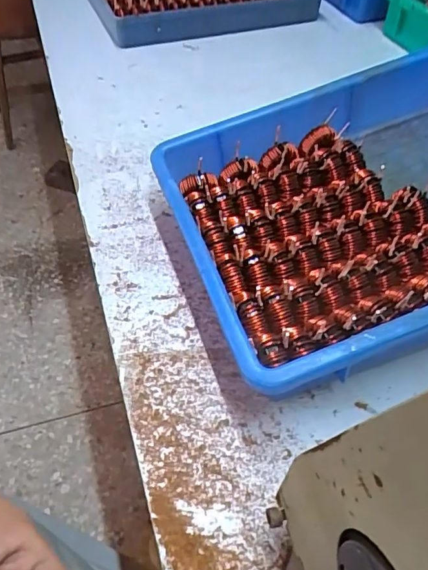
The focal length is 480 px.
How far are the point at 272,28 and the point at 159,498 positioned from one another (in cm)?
69.6

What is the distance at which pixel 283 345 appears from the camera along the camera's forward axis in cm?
31.2

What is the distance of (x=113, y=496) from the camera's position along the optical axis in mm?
975

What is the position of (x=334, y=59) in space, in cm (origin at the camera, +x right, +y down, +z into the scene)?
(19.5, -36.8, 81.2)

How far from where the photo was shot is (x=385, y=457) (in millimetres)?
139

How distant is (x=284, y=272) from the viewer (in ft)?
1.165

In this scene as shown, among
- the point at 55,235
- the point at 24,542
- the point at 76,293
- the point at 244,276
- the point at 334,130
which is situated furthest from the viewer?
the point at 55,235

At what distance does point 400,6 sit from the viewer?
26.61 inches

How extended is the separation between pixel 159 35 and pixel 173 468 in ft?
1.989

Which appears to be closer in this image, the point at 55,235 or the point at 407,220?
the point at 407,220

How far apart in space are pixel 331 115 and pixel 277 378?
26.6cm

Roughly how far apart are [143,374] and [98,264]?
4.45 inches

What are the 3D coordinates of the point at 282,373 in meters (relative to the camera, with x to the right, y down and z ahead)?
(0.039, 0.051, 0.274)

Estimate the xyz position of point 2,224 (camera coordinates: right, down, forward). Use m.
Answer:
(-0.679, -0.193, 1.513)

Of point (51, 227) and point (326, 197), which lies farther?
point (51, 227)

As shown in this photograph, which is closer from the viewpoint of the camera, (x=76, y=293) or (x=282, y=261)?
(x=282, y=261)

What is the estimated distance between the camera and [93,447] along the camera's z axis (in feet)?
3.418

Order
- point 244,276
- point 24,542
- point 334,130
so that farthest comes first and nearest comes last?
point 334,130 > point 244,276 > point 24,542

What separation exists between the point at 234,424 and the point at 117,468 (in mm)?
790

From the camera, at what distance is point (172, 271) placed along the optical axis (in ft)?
1.319

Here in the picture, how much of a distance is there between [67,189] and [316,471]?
158.3 centimetres

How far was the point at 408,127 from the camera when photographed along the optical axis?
469 mm

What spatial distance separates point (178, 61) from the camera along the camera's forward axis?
729 millimetres
